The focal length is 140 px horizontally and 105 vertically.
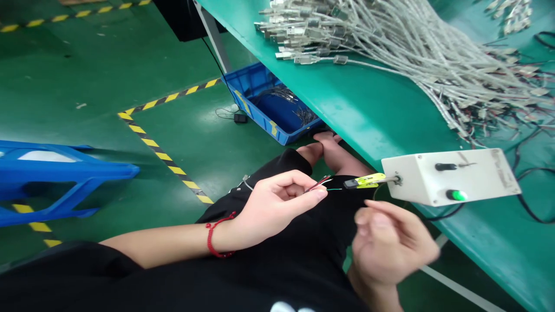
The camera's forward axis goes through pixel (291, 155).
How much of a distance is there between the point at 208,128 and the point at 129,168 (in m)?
0.577

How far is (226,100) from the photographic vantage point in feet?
3.255

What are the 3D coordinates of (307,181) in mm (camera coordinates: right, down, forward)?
(20, 44, 173)

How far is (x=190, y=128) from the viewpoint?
89.2 centimetres

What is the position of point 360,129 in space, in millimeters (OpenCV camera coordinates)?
(128, -65, 252)

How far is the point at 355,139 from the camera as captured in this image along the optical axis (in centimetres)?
24.5

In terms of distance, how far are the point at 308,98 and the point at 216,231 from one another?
0.305 metres

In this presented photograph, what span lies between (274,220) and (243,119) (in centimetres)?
96.5

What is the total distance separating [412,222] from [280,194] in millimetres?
157

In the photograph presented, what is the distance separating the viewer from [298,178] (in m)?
0.174

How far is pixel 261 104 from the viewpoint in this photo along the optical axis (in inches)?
38.30

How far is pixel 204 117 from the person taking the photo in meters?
0.934

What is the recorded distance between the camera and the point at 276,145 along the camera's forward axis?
949mm

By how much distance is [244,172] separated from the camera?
857mm

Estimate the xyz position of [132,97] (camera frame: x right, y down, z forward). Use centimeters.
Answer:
(-105.2, -51.0, 90.1)

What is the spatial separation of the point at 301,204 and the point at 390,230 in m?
0.096

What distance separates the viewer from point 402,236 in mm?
158
